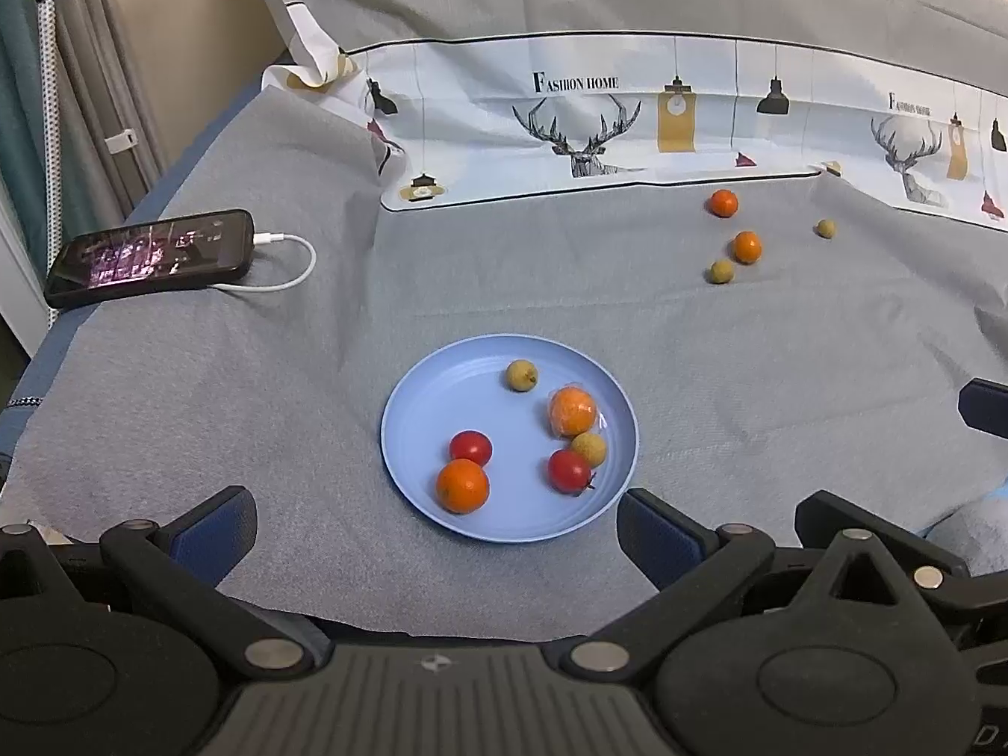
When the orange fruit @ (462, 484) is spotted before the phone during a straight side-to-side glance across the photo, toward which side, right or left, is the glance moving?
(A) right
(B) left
B
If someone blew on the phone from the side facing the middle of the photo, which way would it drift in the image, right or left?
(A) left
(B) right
A
